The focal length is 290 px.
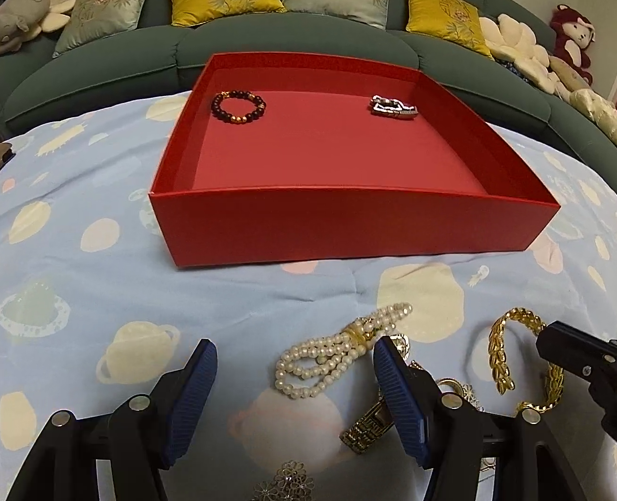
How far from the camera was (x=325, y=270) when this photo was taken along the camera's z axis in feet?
0.487

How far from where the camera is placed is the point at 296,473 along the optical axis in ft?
0.292

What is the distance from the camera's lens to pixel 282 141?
0.222 metres

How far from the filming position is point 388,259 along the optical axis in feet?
0.514

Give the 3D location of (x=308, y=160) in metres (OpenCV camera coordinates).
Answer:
(0.001, -0.066, 0.209)

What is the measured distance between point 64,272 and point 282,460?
0.514ft

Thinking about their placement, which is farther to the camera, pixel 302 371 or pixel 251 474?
pixel 302 371

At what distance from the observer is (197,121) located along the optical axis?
19.0 cm

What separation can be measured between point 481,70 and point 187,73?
0.947 metres

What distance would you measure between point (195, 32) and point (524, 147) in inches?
34.29

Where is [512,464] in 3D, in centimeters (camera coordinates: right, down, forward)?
(5.6, 5.5, 4.8)

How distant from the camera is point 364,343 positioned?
122 mm

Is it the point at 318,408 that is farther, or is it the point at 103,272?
the point at 103,272

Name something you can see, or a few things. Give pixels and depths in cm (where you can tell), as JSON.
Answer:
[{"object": "dark bead bracelet", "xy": [239, 106]}, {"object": "gold watch", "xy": [367, 426], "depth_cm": 10.0}, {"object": "flower necklace", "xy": [285, 492]}, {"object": "pearls", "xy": [333, 355], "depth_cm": 11.7}]

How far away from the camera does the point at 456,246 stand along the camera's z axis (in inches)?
6.28

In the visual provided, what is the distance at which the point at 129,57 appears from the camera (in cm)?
57.6

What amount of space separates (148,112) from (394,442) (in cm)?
33.5

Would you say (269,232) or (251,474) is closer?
(251,474)
